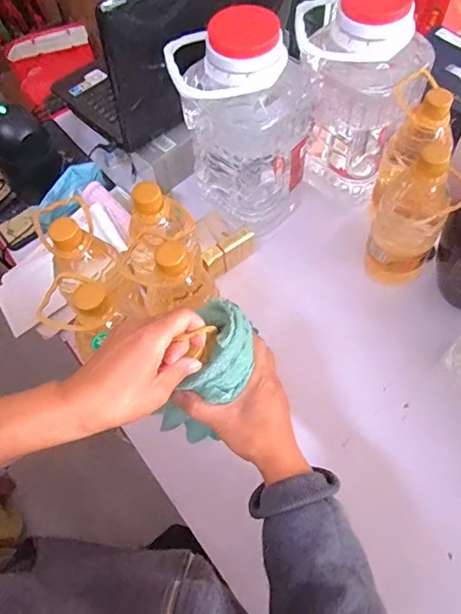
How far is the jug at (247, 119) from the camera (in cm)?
63.2
